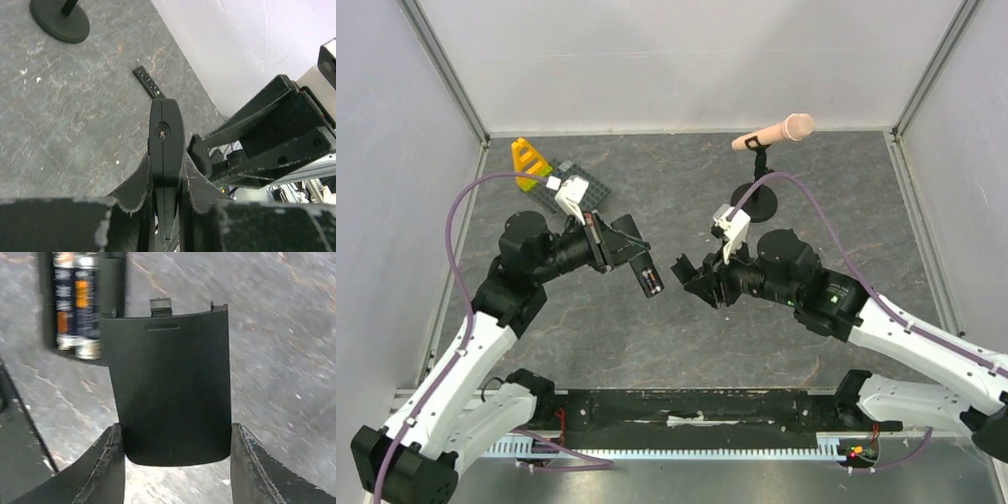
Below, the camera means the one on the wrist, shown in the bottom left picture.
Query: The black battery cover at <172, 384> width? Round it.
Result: ~4 cm
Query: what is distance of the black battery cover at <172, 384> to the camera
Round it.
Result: ~13 cm
